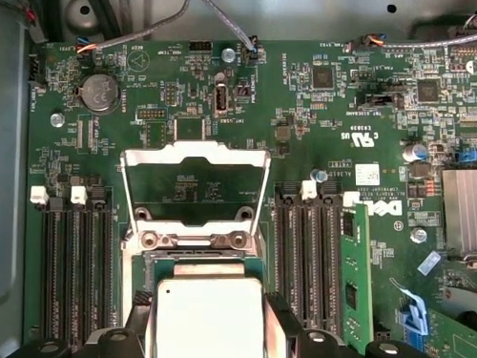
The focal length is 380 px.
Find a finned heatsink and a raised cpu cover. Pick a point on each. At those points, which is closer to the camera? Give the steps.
Finned heatsink: at (466, 210), depth ≈ 19.0 cm
Raised cpu cover: at (196, 149), depth ≈ 15.2 cm
Depths: 15.2 < 19.0
Closer to the camera: raised cpu cover
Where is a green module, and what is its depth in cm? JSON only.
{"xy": [354, 281], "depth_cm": 17.9}
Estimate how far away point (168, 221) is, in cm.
19.5
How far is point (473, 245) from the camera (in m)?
0.19
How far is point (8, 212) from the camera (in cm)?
19.0
